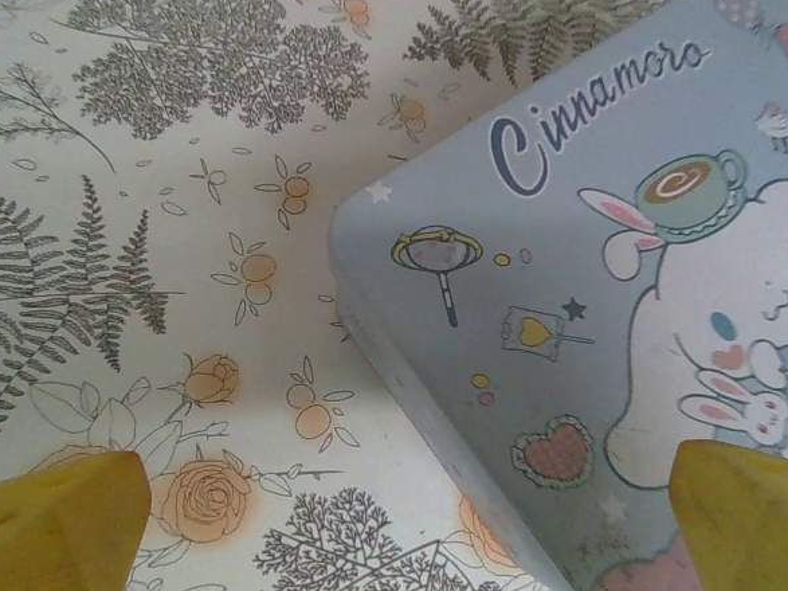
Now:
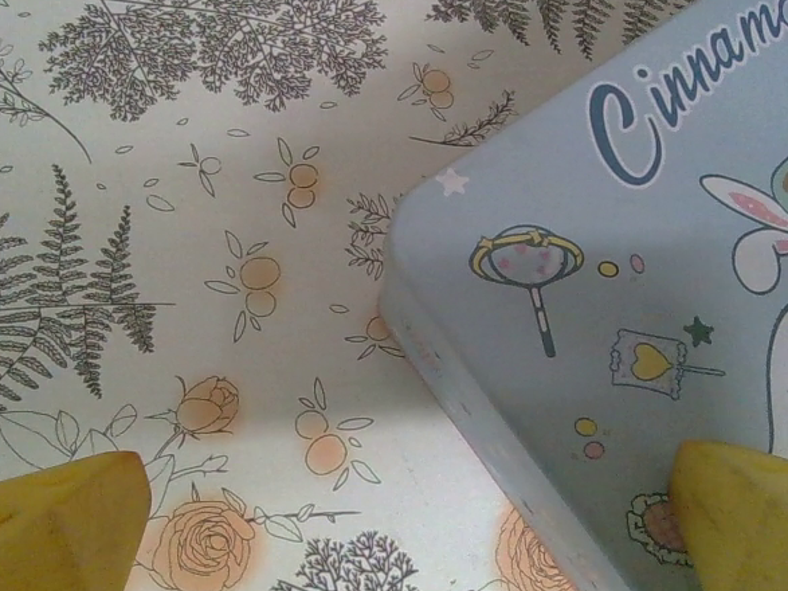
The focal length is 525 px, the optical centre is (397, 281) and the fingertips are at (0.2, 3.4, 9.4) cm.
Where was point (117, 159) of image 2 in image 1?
[137, 171]
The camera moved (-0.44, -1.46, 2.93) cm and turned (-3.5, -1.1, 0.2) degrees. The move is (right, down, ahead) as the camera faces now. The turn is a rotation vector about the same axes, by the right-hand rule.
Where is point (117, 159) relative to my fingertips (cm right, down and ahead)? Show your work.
In image 1: (137, 171)
Lens distortion: small
Corrected for the turn = (137, 171) rotated by (3.5, 1.1, -0.2) degrees = (145, 139)
Shift in x = 145 - 117 = 28 px
Pixels from centre = 145 - 397 = -252 px
Depth = (focal length * move right - pixels from centre * move ahead) / shift = (525 * (-0.44) - (-252) * 2.93) / 28 = (-231 - (-738.36)) / 28 = 507.36 / 28 = 18.1 cm
Right of the camera ≈ -9.8 cm
Down from the camera ≈ -4.3 cm
Offset = (right, down, depth) - fingertips = (-9.8, -4.3, 18.1) - (0.2, 3.4, 9.4) = (-10.0, -7.7, 8.7) cm
If I closed now, would that point be between the fingertips? no
